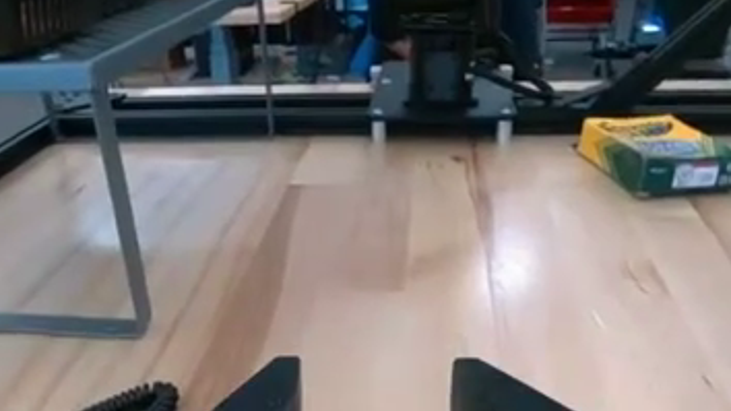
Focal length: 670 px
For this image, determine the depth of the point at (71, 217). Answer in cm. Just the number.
46.5
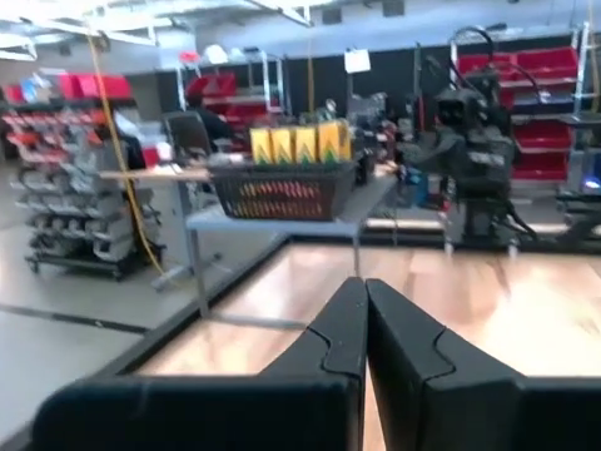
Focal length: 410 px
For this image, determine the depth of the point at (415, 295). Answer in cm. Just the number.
56.0
